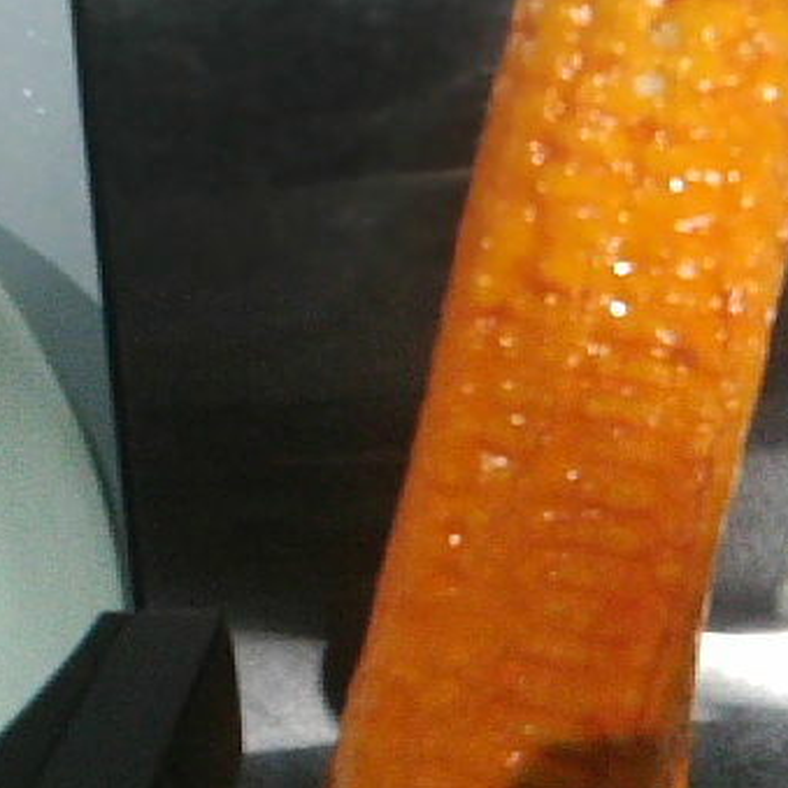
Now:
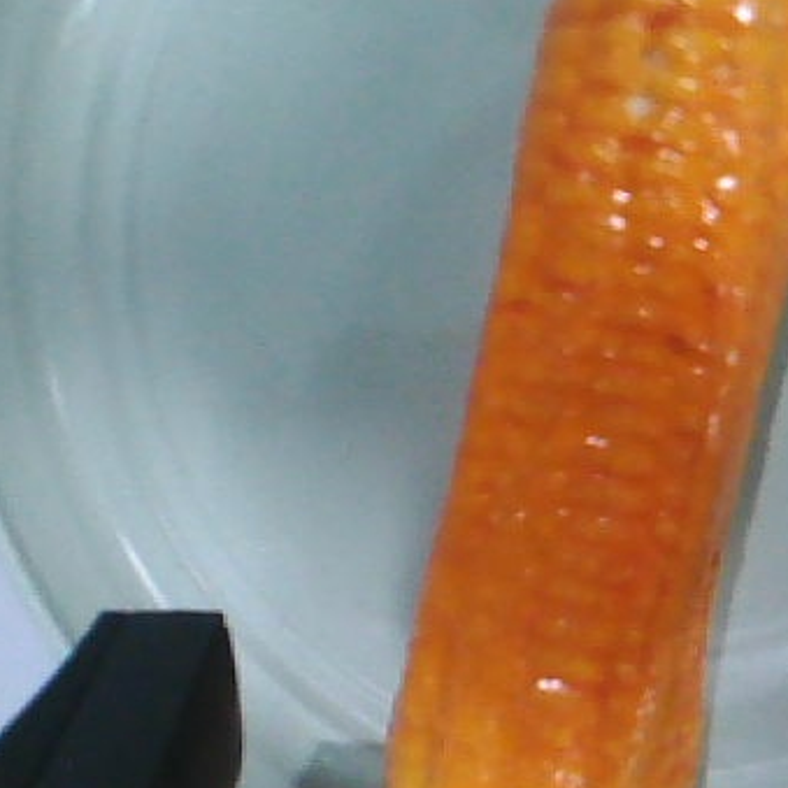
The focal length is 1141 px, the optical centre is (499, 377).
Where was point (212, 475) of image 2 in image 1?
out of view
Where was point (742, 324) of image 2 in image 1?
moved
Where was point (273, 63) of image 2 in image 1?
out of view
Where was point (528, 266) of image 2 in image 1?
moved
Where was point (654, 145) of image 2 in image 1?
moved
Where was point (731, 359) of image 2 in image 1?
moved
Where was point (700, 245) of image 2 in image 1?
moved
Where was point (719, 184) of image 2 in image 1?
moved
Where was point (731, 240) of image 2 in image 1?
moved
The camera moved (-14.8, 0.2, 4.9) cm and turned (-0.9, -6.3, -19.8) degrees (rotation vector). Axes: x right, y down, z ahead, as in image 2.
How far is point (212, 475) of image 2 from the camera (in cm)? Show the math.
In image 1: out of view, so can't triangulate
Estimated depth ≈ 18.3 cm
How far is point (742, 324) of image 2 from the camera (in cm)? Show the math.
In image 1: it moved, so can't triangulate
Estimated depth ≈ 13.5 cm
